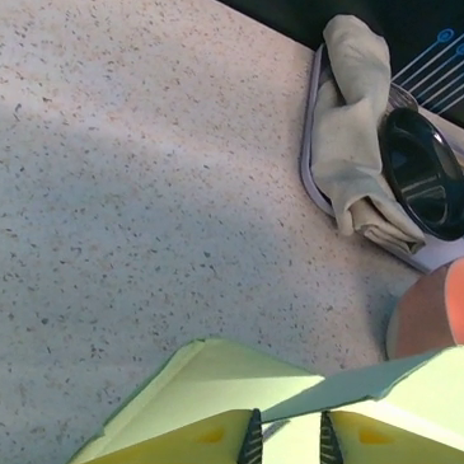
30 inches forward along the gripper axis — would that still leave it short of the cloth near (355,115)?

Nope

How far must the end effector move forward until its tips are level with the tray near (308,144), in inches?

About 13.7 inches

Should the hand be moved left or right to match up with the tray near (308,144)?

Right

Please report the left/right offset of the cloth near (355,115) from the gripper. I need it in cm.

5.1 centimeters right

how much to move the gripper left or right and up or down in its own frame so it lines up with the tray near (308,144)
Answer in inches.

0.5 inches right and 1.4 inches down

